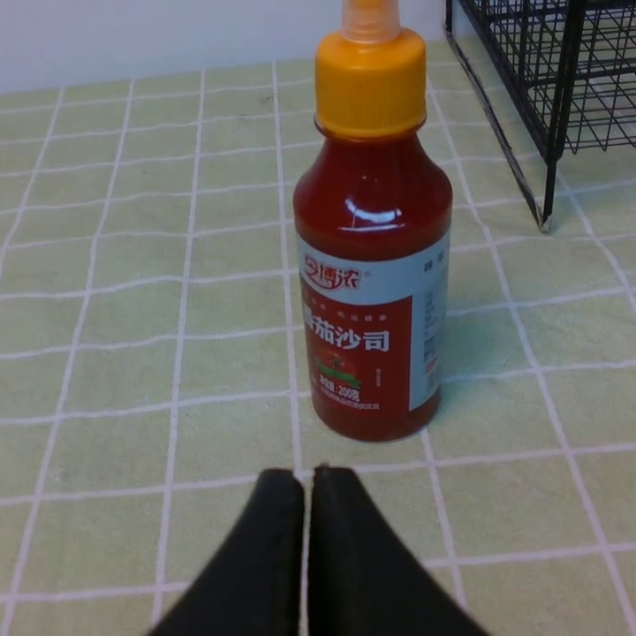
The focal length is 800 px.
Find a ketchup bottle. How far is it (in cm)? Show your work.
Pixel: (374, 197)
Edges: (296, 220), (450, 220)
Apparent size = 450 - 296 = 154 px
Physical size: about 4.7 cm
Distance from the camera = focal length * physical size / apparent size = 800 * 4.7 / 154 = 24.4 cm
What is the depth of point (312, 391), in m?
0.301
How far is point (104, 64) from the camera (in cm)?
54.5
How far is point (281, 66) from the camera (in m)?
0.542
